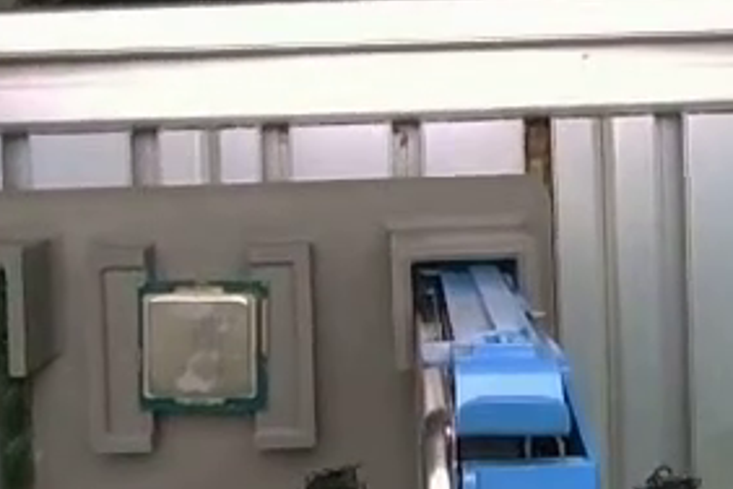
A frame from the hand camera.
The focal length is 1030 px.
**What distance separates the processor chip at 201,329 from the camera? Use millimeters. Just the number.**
289

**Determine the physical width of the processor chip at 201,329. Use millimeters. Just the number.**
35

